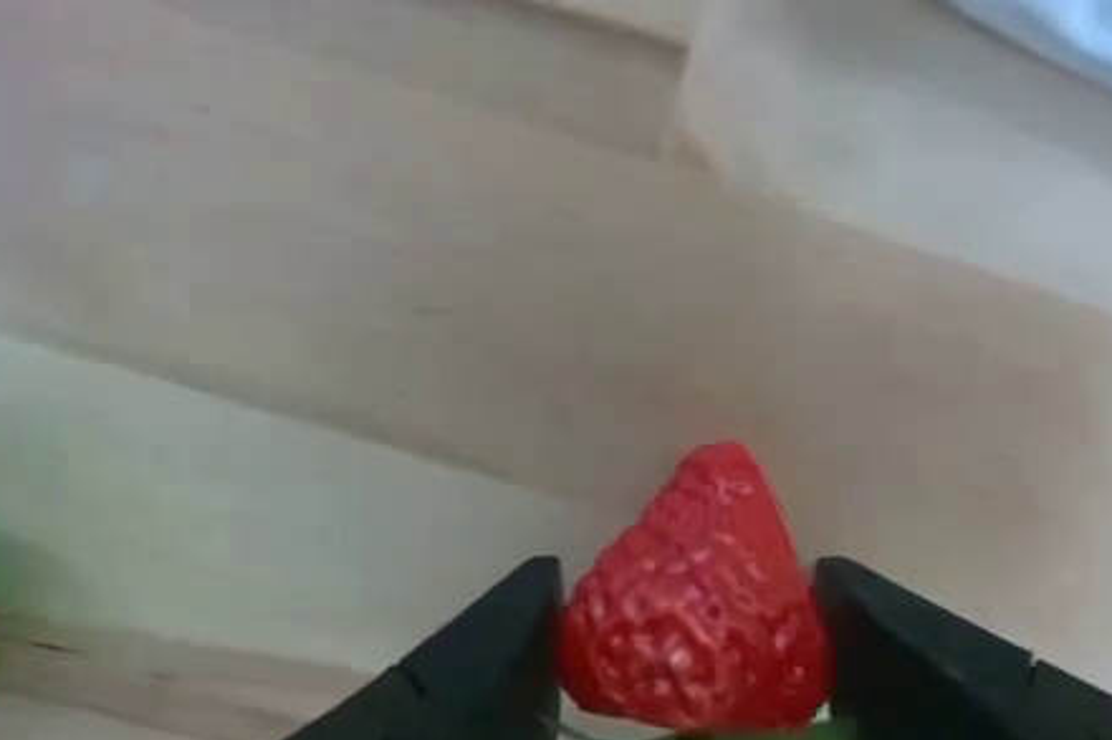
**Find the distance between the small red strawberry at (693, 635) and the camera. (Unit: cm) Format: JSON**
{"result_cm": 8.5}

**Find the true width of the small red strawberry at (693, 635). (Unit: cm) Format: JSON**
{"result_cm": 2.6}

